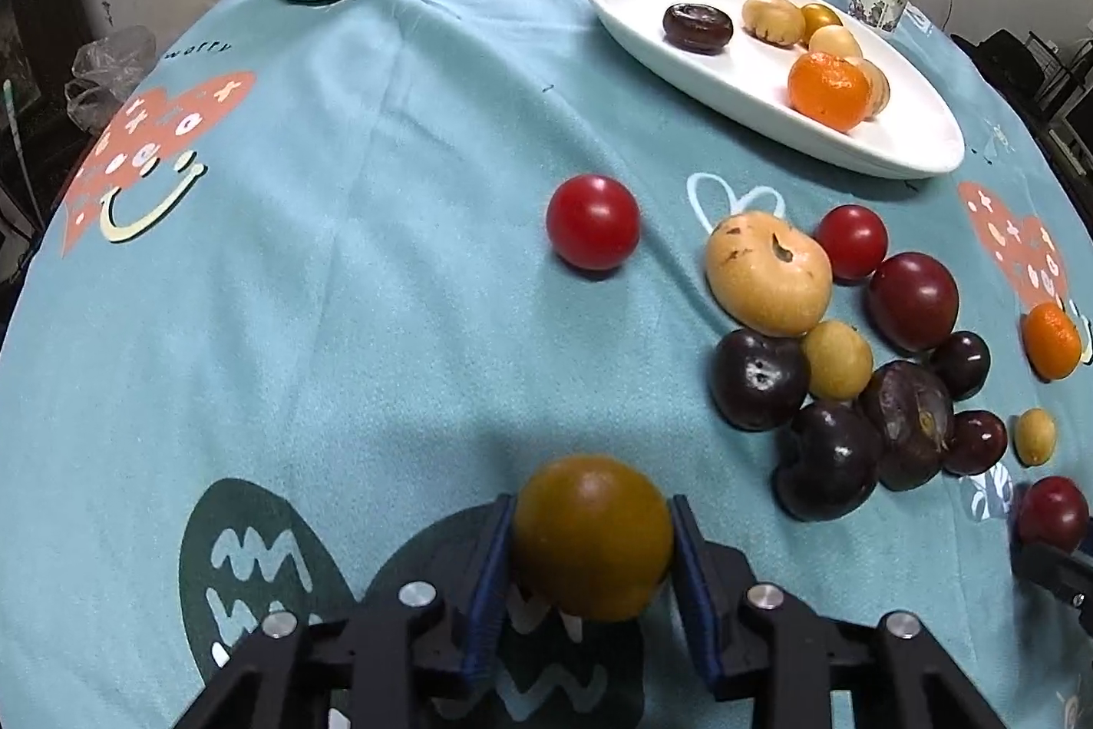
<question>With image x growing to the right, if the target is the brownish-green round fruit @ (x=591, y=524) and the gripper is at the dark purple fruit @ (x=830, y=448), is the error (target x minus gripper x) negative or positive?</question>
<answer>negative</answer>
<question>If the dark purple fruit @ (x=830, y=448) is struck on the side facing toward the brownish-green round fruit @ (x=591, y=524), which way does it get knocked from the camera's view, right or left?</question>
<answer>right</answer>
